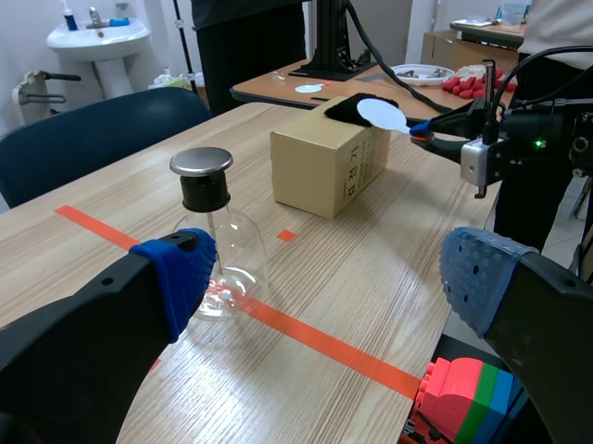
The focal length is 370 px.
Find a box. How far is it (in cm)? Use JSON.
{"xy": [326, 159], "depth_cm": 43.6}
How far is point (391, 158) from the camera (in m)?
0.616
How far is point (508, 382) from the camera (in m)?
0.238
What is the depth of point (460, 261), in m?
0.110
